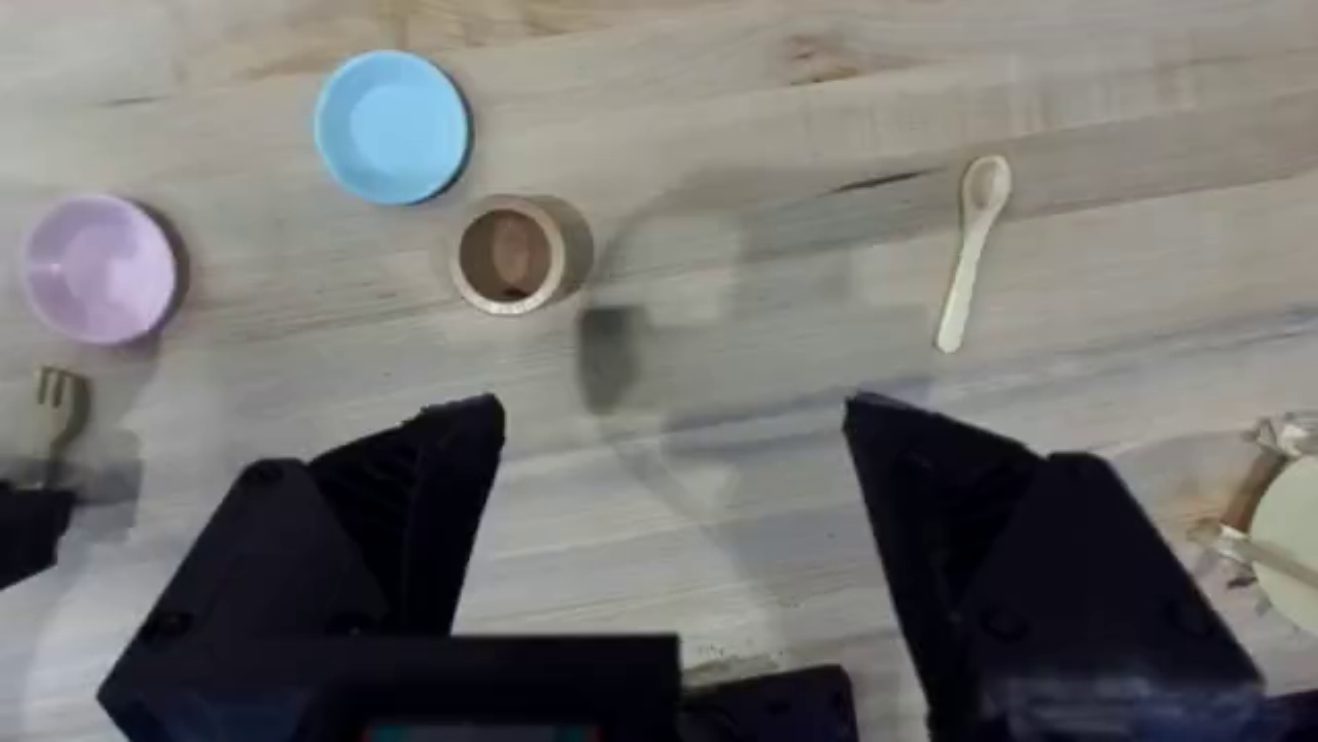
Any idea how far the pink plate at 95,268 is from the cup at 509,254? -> about 227 mm
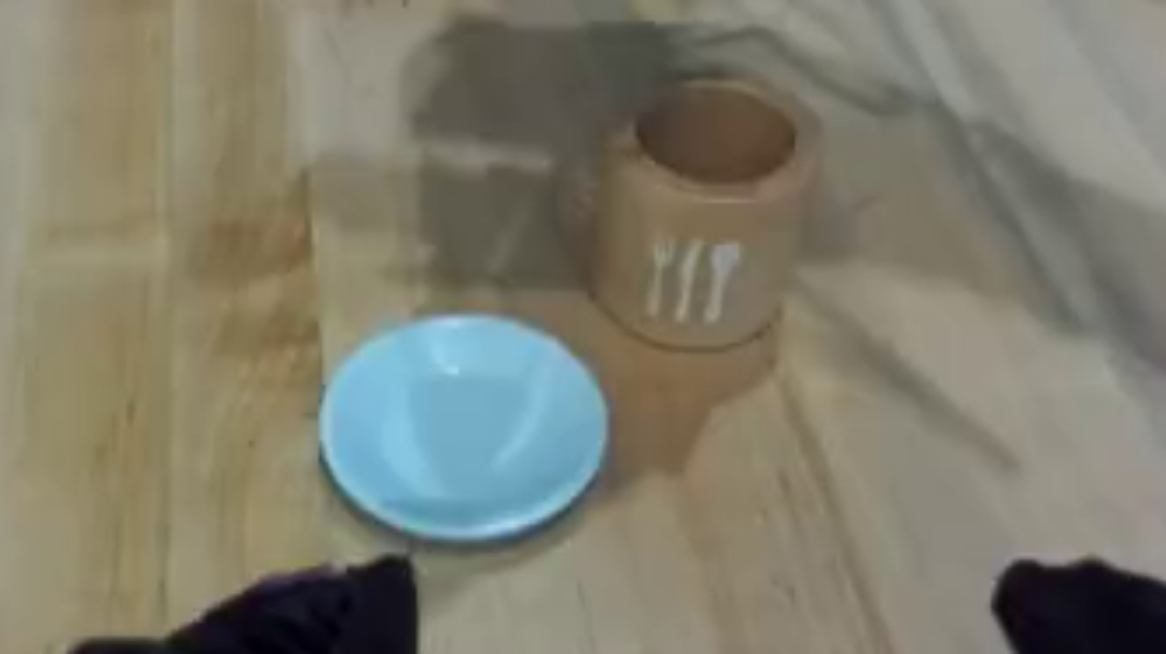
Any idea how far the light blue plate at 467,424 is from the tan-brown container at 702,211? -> about 86 mm
